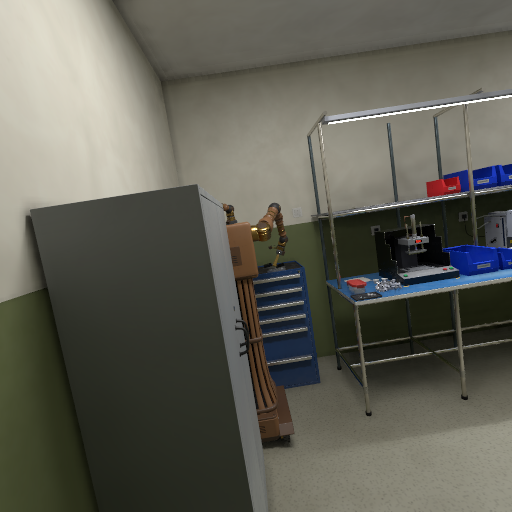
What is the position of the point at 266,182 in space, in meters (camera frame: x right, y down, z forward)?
(0.095, -0.666, 2.886)

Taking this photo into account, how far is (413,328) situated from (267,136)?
227.6 cm

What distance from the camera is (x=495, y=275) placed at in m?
2.070

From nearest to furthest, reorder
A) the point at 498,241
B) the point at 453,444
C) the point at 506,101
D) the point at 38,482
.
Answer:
the point at 38,482 < the point at 453,444 < the point at 498,241 < the point at 506,101

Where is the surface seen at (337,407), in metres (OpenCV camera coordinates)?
(0.577, 1.073, 2.256)

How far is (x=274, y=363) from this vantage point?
2.541 metres

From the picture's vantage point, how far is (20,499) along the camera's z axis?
25.02 inches

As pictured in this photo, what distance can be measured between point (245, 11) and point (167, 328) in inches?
83.18

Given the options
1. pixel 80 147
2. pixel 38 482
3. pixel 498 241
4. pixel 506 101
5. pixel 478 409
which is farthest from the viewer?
pixel 506 101

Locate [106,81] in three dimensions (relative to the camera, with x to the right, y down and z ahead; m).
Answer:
(-0.693, -0.809, 1.477)

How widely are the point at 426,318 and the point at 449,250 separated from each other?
40.45 inches

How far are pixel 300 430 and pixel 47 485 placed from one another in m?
1.679

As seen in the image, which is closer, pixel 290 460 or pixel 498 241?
pixel 290 460

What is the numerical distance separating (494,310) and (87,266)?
3.594 m

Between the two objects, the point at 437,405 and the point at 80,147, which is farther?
the point at 437,405

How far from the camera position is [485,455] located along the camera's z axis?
5.458 ft

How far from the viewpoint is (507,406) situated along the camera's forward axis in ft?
6.565

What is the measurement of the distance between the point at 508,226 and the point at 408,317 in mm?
1017

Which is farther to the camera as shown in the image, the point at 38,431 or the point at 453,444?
the point at 453,444

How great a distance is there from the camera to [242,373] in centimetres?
125.5

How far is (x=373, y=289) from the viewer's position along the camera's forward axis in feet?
7.179

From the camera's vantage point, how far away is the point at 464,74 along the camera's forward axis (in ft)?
9.340

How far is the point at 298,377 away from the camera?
2.596m
